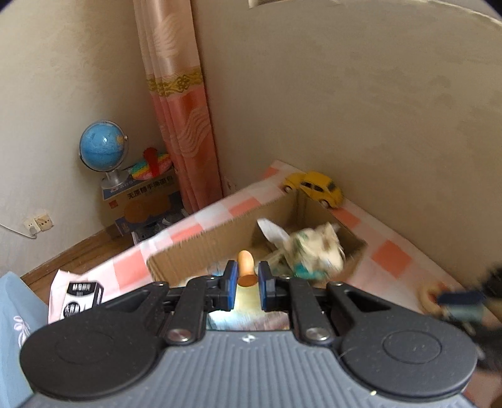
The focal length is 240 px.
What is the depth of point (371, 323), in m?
0.061
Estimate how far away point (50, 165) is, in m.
0.792
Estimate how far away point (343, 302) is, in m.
0.080
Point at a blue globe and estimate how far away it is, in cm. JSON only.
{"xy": [102, 142], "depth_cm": 75.5}
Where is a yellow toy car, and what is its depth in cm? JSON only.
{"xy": [319, 187], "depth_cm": 40.1}
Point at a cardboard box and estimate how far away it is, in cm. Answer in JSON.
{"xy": [136, 203], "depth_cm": 92.8}
